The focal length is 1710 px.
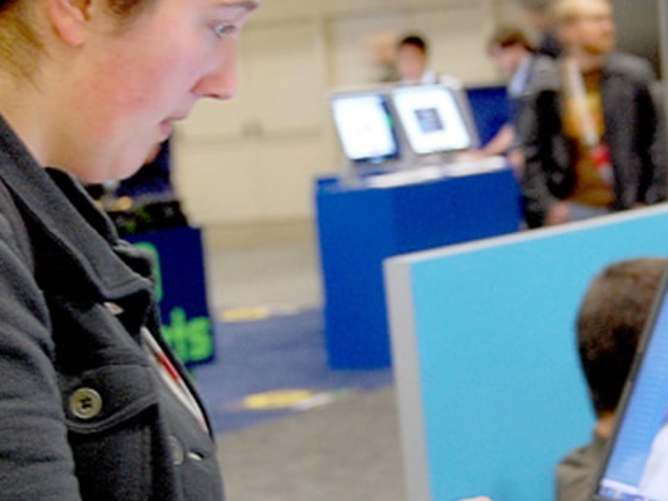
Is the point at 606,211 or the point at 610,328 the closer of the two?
the point at 610,328

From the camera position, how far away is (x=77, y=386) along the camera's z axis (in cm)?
103

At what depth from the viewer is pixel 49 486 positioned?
3.05 feet

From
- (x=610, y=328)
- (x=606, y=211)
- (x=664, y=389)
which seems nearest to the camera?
(x=664, y=389)

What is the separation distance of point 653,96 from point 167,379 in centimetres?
529

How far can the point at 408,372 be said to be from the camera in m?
2.20

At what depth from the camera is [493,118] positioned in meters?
10.9

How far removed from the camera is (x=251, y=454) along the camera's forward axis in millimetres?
5783

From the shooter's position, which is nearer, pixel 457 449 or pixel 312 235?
pixel 457 449

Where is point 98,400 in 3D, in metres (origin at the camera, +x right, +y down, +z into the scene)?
(-0.14, 0.09, 1.03)

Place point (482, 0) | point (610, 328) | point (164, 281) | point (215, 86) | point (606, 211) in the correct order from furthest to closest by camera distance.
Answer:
1. point (482, 0)
2. point (164, 281)
3. point (606, 211)
4. point (610, 328)
5. point (215, 86)

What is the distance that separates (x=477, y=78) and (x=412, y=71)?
421 cm

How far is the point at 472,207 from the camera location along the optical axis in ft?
25.0

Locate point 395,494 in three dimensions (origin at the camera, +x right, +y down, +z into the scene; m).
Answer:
(0.18, 0.72, 5.04)

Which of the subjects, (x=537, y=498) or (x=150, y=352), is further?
(x=537, y=498)

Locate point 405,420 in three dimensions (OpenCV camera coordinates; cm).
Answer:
(9, 22, 222)

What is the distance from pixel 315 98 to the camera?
14579 millimetres

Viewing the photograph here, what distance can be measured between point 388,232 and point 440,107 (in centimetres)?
160

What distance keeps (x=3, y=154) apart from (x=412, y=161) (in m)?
7.42

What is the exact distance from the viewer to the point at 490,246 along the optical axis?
231 cm

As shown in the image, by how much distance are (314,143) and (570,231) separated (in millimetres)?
12281

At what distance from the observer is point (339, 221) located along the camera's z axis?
24.4 feet

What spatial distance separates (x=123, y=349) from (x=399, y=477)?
14.1 feet
